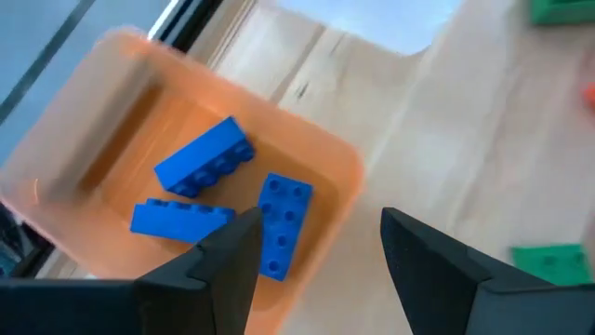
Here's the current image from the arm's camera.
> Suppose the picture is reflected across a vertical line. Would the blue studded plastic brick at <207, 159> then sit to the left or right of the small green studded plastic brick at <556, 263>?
right
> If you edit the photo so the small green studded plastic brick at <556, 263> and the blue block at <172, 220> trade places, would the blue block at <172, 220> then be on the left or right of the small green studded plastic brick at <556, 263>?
right
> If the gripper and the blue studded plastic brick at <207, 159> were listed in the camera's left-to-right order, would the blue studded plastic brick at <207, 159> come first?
yes
